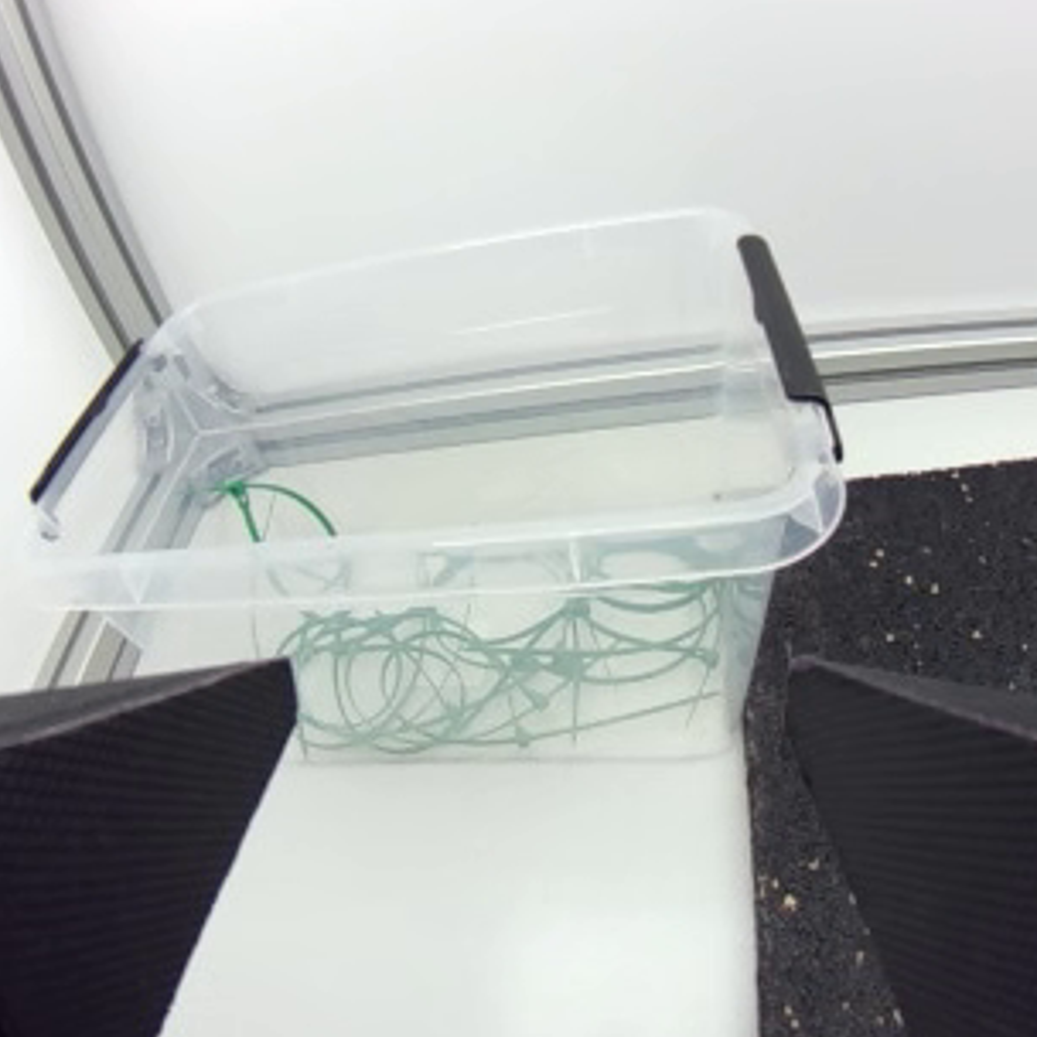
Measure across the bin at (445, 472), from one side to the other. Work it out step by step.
Real size ≈ 22.6 cm
Opposite edges: (401, 257), (467, 754)
Size in the image = √((467 − 401)² + (754 − 257)²) = 501 px
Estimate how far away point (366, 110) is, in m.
0.413
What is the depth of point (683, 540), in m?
0.188
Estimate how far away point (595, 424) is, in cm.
49.6
